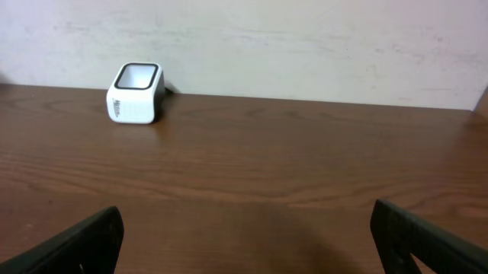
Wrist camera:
Input: Which side of the fingers is the white barcode scanner on, and how far over?
Output: Left: 0.199 m
